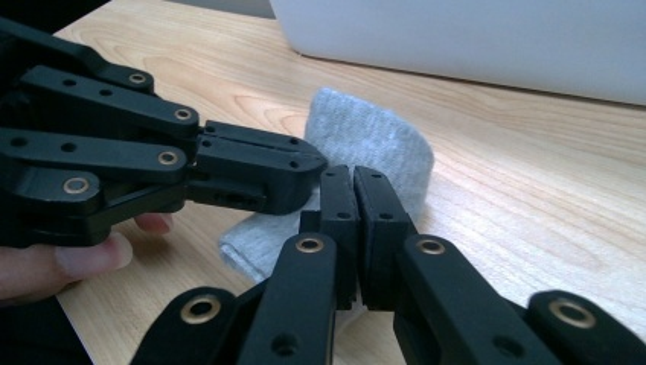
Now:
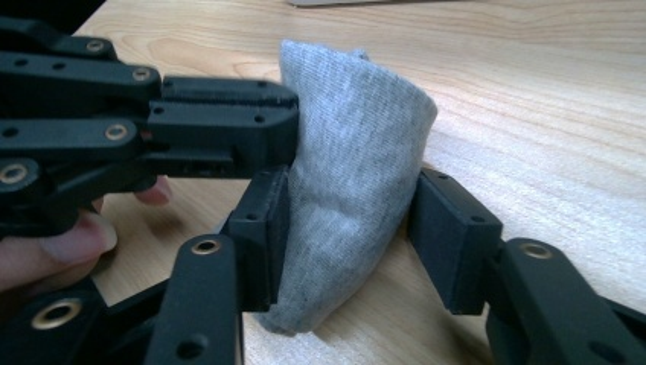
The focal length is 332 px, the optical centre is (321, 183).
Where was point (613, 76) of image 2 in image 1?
[565, 166]
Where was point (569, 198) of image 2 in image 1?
[532, 261]
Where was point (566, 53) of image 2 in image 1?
[531, 141]
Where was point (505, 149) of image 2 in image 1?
[481, 213]
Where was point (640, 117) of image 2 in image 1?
[585, 202]
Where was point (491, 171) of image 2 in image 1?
[470, 229]
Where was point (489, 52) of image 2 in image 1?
[471, 128]
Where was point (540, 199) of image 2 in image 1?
[509, 259]
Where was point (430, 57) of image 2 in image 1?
[421, 123]
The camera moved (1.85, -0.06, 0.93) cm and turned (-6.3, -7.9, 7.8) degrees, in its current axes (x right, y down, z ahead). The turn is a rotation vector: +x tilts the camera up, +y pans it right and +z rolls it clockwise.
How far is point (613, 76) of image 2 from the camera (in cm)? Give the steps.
Same point in image 1: (565, 166)
Lens distortion: small
Without the rotation = (565, 166) rotated by (6.3, 7.9, -7.8) degrees = (642, 83)
Disparity in x = 642 - 613 = 29 px
Pixels from centre = 642 - 321 = 321 px
Depth = (focal length * move right - pixels from centre * move ahead) / disparity = (332 * 1.85 - 321 * 0.93) / 29 = (614.2 - 298.53) / 29 = 315.67 / 29 = 10.9 cm
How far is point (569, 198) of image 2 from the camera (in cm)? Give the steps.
Same point in image 1: (532, 261)
Lens distortion: small
Without the rotation = (532, 261) rotated by (6.3, 7.9, -7.8) degrees = (606, 195)
Disparity in x = 606 - 569 = 37 px
Pixels from centre = 606 - 321 = 285 px
Depth = (focal length * move right - pixels from centre * move ahead) / disparity = (332 * 1.85 - 285 * 0.93) / 37 = (614.2 - 265.05) / 37 = 349.15 / 37 = 9.4 cm
